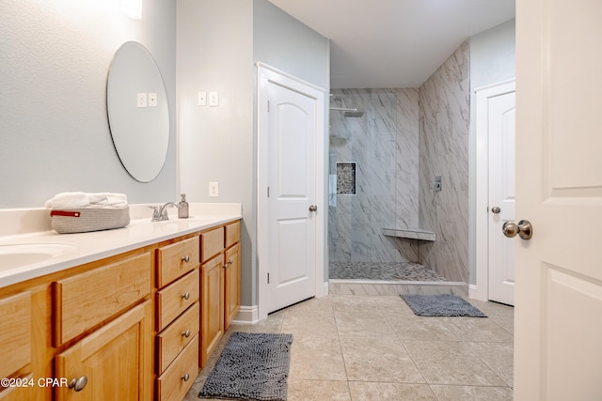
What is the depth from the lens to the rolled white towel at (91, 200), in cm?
115.2
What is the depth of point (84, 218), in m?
1.129
